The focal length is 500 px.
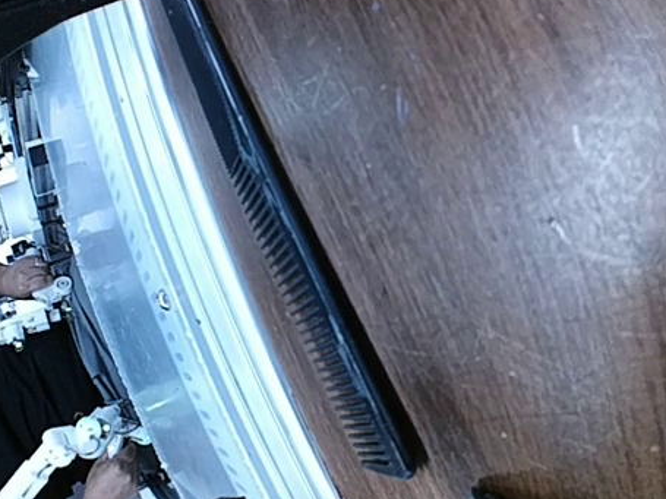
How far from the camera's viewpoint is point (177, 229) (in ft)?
0.602

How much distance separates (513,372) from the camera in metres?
0.074

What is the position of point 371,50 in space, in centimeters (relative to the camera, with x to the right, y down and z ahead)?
(0.6, -3.3, 7.7)

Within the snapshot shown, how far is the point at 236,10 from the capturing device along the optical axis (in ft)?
0.349

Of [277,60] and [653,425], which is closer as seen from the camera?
[653,425]

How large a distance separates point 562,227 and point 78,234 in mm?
533

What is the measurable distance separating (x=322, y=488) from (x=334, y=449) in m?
0.027

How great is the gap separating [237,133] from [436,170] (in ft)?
0.200

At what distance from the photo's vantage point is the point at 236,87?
0.379 feet

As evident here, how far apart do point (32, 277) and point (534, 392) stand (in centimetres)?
105.0

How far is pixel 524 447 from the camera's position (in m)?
0.076

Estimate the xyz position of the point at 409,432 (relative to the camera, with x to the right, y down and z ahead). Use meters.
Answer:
(0.017, 0.040, 0.104)

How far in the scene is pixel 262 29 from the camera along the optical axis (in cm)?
10.0

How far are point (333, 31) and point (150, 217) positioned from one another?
150 millimetres

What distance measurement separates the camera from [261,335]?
154 mm

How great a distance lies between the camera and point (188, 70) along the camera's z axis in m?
0.132

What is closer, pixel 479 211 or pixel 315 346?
pixel 479 211

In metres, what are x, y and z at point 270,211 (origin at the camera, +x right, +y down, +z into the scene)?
(-0.015, -0.009, 0.118)

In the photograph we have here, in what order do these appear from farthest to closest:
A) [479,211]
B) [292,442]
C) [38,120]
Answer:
[38,120] → [292,442] → [479,211]

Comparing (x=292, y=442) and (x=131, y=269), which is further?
(x=131, y=269)

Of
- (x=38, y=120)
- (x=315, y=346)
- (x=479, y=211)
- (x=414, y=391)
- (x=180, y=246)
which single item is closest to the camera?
(x=479, y=211)

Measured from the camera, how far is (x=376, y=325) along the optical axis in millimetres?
101

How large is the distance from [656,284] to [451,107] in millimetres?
37
